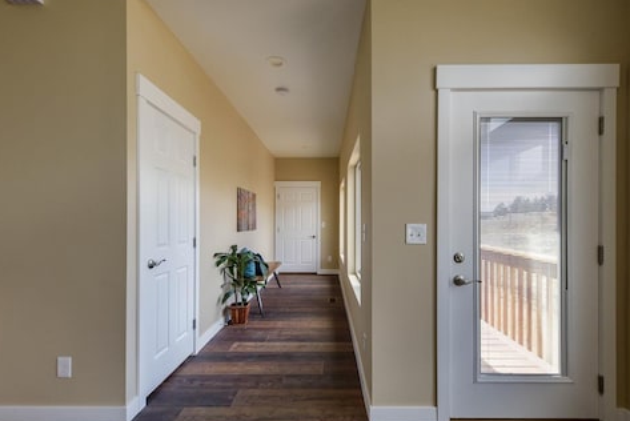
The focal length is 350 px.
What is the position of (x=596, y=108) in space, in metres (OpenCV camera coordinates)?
(1.61, -0.58, 2.00)

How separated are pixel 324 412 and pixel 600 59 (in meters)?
2.62

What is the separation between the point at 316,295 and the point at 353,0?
4.16 meters

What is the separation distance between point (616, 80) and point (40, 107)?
3310 millimetres

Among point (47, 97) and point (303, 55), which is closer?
point (47, 97)

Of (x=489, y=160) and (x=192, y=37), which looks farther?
(x=192, y=37)

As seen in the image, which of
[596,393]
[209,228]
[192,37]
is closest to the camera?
[596,393]

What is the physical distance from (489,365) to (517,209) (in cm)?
91

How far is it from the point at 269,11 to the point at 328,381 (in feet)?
8.57

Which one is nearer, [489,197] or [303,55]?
[489,197]

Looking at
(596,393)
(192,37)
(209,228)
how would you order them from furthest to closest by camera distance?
(209,228) > (192,37) > (596,393)

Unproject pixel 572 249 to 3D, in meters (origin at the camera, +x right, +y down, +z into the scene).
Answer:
(1.47, 0.22, 2.01)

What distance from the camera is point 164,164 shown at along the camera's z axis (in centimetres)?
250

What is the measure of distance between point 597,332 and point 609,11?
1.83 metres

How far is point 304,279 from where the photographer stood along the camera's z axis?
272 inches

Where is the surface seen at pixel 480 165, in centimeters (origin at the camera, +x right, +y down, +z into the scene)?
(96, -26, 202)

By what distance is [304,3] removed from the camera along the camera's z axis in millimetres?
2247

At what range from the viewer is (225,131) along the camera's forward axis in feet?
13.1

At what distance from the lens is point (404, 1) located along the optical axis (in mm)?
2014

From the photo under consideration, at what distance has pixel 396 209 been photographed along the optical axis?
6.59ft

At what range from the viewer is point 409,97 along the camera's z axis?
2.01 metres

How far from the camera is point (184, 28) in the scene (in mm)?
2521

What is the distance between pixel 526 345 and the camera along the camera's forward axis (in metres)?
2.03
